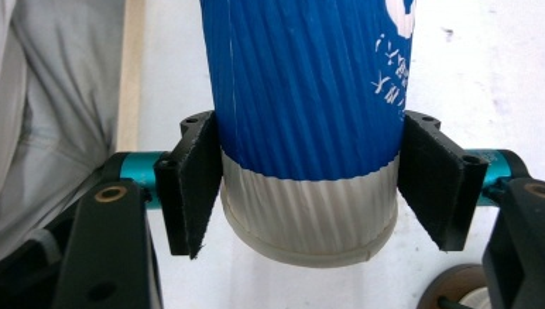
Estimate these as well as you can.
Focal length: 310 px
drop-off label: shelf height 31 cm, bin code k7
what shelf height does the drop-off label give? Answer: 31 cm
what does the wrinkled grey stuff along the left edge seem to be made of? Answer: it looks like it's made of fabric.
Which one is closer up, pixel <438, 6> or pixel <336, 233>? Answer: pixel <336, 233>
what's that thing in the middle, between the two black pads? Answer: it's a ribbed cup.
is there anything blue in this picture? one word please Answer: yes
